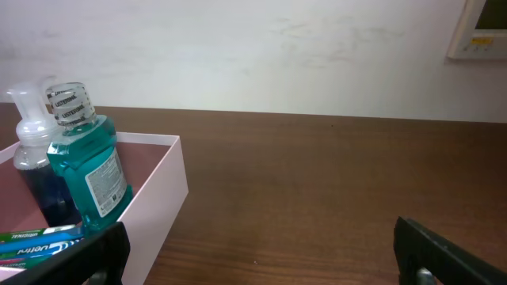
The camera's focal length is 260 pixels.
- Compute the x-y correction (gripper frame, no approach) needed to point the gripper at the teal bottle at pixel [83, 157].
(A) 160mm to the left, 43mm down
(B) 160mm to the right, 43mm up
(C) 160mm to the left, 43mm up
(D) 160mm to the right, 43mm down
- A
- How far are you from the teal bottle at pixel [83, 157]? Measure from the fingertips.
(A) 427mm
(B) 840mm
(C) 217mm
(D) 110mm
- C
